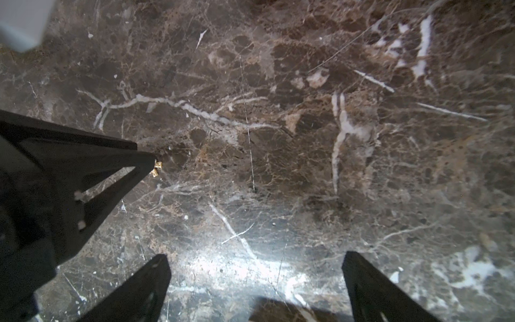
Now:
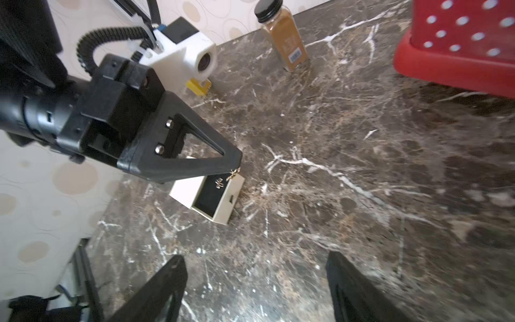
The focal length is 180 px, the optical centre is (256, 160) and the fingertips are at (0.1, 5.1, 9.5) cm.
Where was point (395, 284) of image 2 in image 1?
[252, 198]
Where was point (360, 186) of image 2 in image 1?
[205, 110]
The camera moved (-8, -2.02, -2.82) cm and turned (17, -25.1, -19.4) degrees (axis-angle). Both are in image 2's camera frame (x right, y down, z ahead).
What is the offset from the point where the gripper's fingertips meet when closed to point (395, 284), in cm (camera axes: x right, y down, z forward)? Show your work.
In image 1: (252, 198)
Lens distortion: small
Without the rotation = (252, 198) rotated by (-17, 25.1, 19.4) degrees = (313, 276)
Parallax in x = 313 − 395 = -82 px
Pixels from centre = 313 − 256 = 57 px
Depth = (focal length × move right − pixels from centre × move ahead) ÷ parallax = (180 × (-8) − 57 × (-2.82)) ÷ (-82) = (-1440 − (-160.74)) ÷ (-82) = -1279.26 ÷ (-82) = 15.6 cm
Right of the camera ≈ 12.1 cm
Down from the camera ≈ 10.1 cm
Offset = (right, down, depth) − fingertips = (12.1, 10.1, 15.6) − (0.1, 5.1, 9.5) = (12.0, 5.0, 6.1) cm
Is that point where the fingertips would close? no
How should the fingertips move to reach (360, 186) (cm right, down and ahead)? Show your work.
In image 1: (205, 110)
Lens distortion: small
Without the rotation = (205, 110) rotated by (-17, 25.1, 19.4) degrees = (295, 165)
Parallax in x = 295 − 360 = -65 px
Pixels from centre = 295 − 256 = 39 px
Depth = (focal length × move right − pixels from centre × move ahead) ÷ parallax = (180 × (-8) − 39 × (-2.82)) ÷ (-65) = (-1440 − (-109.98)) ÷ (-65) = -1330.02 ÷ (-65) = 20.5 cm
Right of the camera ≈ 11.8 cm
Down from the camera ≈ 2.8 cm
Offset = (right, down, depth) − fingertips = (11.8, 2.8, 20.5) − (0.1, 5.1, 9.5) = (11.7, -2.3, 11.0) cm
Is that point where the fingertips would close? no
